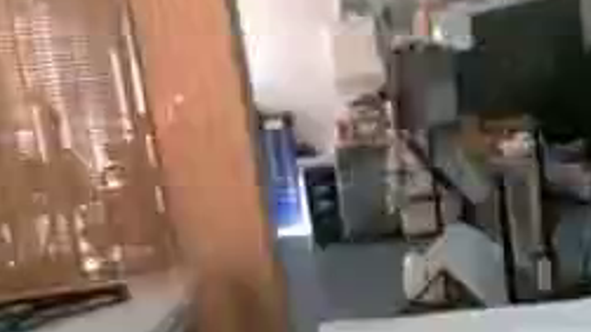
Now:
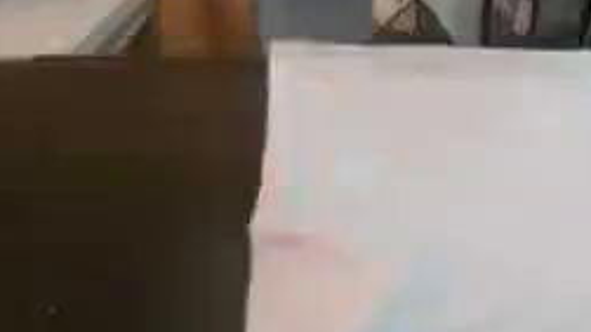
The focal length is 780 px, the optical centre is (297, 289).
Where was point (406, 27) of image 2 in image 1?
[435, 296]
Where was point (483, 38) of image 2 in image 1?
[511, 297]
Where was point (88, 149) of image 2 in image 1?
out of view
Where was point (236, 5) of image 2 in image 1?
[268, 302]
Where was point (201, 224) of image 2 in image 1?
out of view
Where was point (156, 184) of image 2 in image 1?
out of view
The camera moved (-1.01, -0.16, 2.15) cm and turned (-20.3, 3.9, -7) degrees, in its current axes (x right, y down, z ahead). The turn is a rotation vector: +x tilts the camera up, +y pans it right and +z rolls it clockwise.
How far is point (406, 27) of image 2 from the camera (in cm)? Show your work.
Same point in image 1: (435, 296)
Lens distortion: small
With the camera's turn undone = (435, 296) rotated by (20.3, -3.9, 7) degrees = (402, 25)
Shift in x = 402 - 406 = -4 px, too small to triangulate
Depth by eye ≈ 357.6 cm
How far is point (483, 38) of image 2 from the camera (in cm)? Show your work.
Same point in image 1: (511, 297)
Lens distortion: small
With the camera's turn undone = (511, 297) rotated by (20.3, -3.9, 7) degrees = (479, 37)
Shift in x = 479 - 483 = -4 px, too small to triangulate
Depth by eye ≈ 317.6 cm
